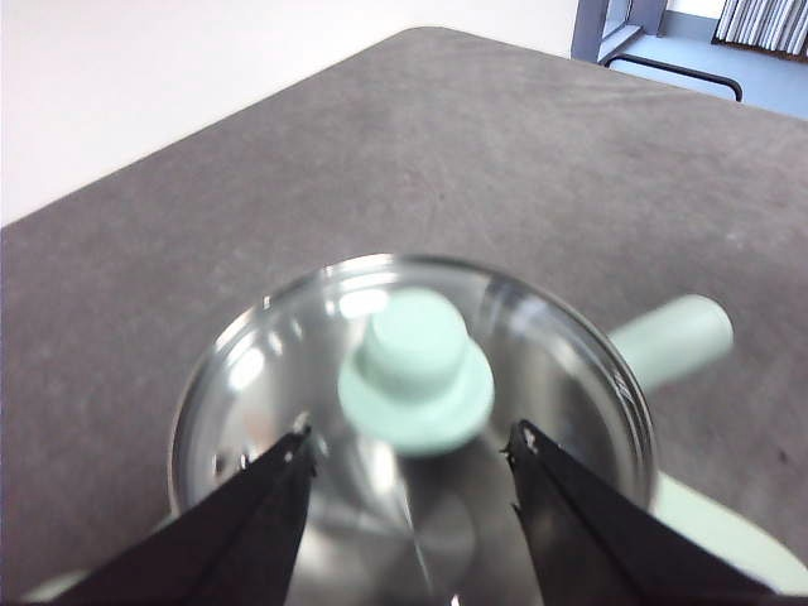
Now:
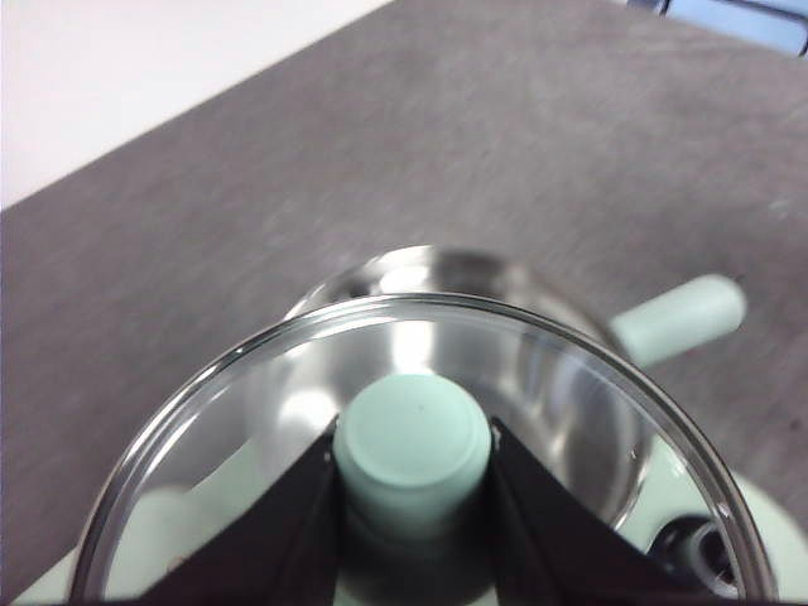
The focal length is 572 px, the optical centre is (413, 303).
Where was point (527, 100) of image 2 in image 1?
[481, 146]
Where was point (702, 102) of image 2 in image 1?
[651, 145]
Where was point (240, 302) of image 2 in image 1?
[185, 353]
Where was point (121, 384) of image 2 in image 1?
[47, 449]
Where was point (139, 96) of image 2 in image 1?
[81, 147]
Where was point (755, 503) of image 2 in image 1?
[756, 538]
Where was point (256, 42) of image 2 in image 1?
[207, 95]
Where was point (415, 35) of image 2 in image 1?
[368, 89]
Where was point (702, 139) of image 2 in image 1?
[654, 178]
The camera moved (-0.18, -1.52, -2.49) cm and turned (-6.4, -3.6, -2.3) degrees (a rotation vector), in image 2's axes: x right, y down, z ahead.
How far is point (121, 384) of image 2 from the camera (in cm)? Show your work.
In image 1: (47, 449)
Lens distortion: small
Corrected for the turn = (47, 449) rotated by (6.4, 3.6, 2.3) degrees = (98, 365)
Shift in x = 98 - 121 = -23 px
Pixels from centre = 98 - 413 = -315 px
Depth = (focal length * move right - pixels from centre * move ahead) / shift = (572 * (-0.18) - (-315) * (-2.49)) / (-23) = (-102.96 - 784.35) / (-23) = -887.31 / (-23) = 38.6 cm
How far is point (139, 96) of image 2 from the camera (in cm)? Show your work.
In image 1: (81, 147)
Lens distortion: small
Corrected for the turn = (81, 147) rotated by (6.4, 3.6, 2.3) degrees = (124, 70)
Shift in y = 70 - 96 = -26 px
Pixels from centre = 70 - 303 = -233 px
Depth = (focal length * move down - pixels from centre * move ahead) / shift = (572 * (-1.52) - (-233) * (-2.49)) / (-26) = (-869.44 - 580.17) / (-26) = -1449.61 / (-26) = 55.8 cm
